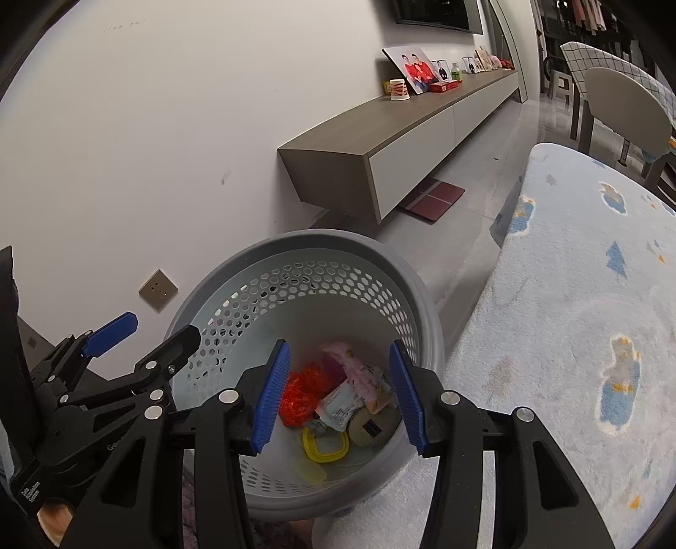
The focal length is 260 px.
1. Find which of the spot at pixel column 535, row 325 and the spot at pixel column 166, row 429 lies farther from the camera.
The spot at pixel column 535, row 325 is further away.
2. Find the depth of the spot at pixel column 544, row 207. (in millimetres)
227mm, roughly.
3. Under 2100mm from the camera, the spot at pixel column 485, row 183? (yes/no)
yes
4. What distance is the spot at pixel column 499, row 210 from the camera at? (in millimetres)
Around 841mm.
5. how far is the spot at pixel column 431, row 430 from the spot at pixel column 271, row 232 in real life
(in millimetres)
800mm
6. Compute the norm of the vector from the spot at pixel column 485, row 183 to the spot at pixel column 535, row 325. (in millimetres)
I get 1050mm.
